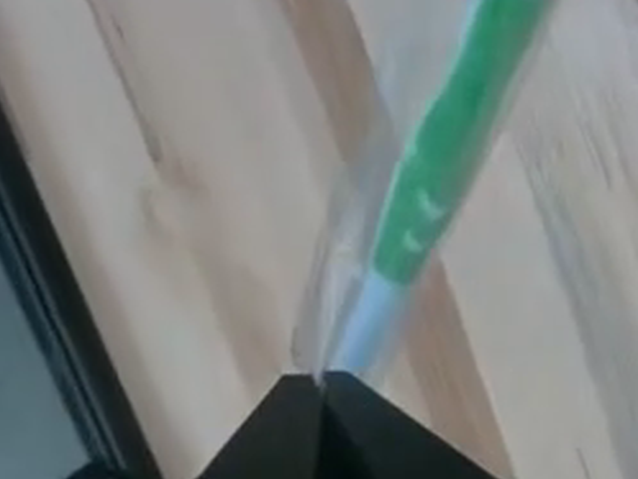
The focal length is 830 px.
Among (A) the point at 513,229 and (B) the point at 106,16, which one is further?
(B) the point at 106,16

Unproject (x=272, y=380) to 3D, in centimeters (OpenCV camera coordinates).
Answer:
(-2.3, 6.9, 40.5)

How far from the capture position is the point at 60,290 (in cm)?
45.8

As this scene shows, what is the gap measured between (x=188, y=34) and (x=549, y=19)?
0.155 m

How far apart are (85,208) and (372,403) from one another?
1.205 ft

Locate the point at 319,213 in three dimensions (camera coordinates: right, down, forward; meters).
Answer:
(-0.001, -0.011, 0.354)

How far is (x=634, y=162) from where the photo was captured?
0.913 feet

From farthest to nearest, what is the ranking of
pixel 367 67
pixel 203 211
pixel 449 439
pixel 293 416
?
pixel 203 211, pixel 449 439, pixel 367 67, pixel 293 416

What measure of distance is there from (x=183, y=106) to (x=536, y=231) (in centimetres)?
16.6

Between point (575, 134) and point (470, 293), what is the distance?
0.075m

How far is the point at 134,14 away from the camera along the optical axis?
370 mm

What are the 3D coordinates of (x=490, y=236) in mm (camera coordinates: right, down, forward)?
(63, -1, 315)

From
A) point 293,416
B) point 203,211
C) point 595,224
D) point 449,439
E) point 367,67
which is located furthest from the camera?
point 203,211

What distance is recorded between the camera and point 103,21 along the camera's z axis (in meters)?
0.382

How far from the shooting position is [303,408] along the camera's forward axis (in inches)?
3.62

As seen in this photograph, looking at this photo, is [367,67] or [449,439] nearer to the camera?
[367,67]

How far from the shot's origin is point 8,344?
2136 mm

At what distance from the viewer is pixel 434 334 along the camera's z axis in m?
0.344

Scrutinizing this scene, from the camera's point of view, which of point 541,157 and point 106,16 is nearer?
point 541,157

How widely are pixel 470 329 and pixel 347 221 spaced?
0.066 m

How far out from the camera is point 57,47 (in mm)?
405

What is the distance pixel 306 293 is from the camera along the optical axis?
14.66 inches

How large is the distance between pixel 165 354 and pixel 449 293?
0.589 feet
